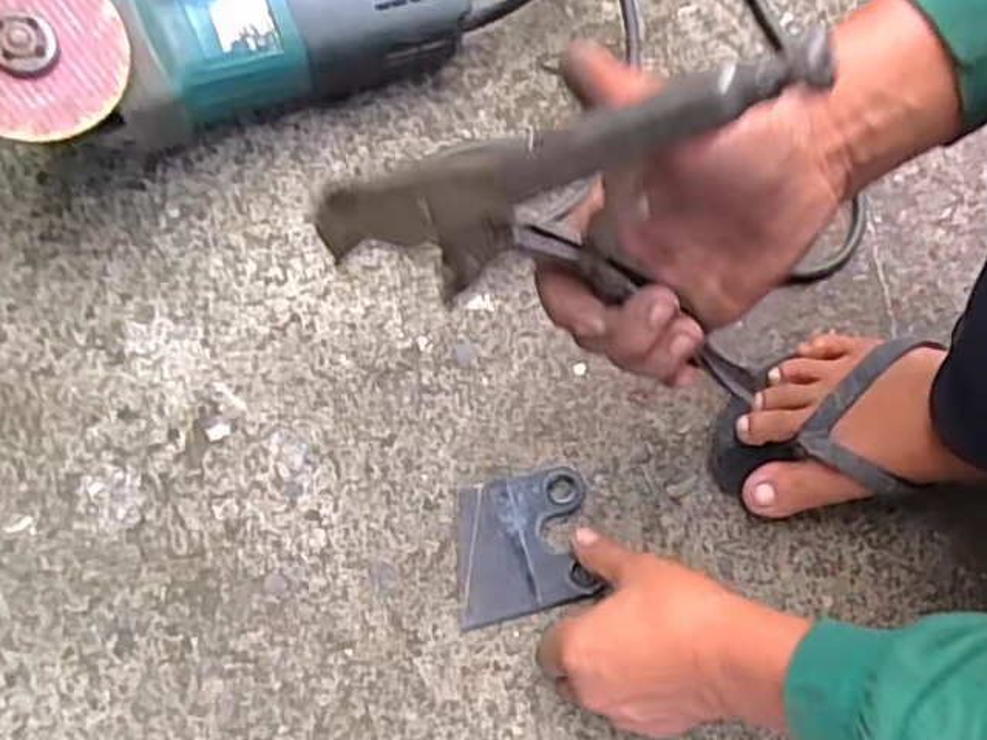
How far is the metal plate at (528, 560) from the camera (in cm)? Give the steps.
Edges: (529, 472), (529, 615)
True size: about 8.7 cm
Size in the image = 615 - 472 = 143 px
Focal length: about 880 px
Distance from the camera = focal length * true size / size in the image = 880 * 8.7 / 143 = 53.5 cm
